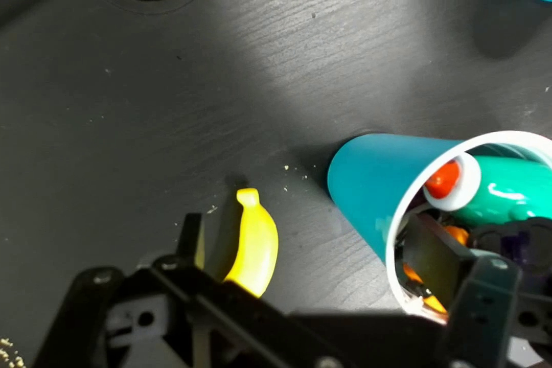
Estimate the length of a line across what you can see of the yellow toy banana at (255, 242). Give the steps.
Actual span ~ 2.8 cm
Opposite edges: (239, 240), (277, 245)
Span in pixels = sqrt((277 - 239)**2 + (245 - 240)**2) = 38 px
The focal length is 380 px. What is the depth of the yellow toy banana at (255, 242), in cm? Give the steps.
Depth = focal length * actual span / span in pixels = 380 * 2.8 / 38 = 28.0 cm
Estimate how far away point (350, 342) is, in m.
0.09
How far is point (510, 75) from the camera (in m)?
0.27
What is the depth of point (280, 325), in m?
0.08
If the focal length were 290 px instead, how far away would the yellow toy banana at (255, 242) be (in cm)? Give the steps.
Depth = focal length * actual span / span in pixels = 290 * 2.8 / 38 = 21.4 cm
